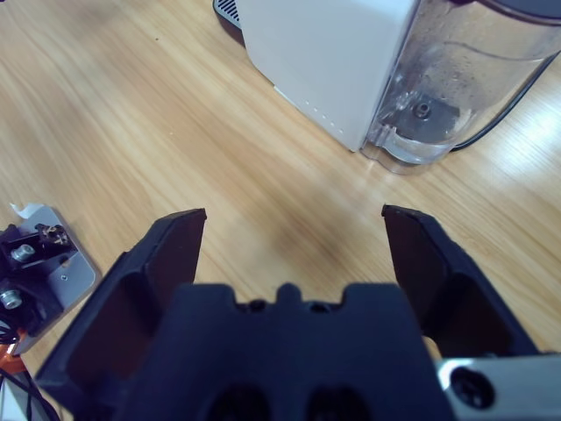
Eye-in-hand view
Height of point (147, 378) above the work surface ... 204 mm
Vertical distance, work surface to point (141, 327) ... 171 mm
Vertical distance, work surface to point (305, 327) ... 196 mm
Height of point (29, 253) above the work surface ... 36 mm
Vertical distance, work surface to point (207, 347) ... 200 mm
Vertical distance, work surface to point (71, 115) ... 0 mm
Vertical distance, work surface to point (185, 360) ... 202 mm
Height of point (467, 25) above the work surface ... 153 mm
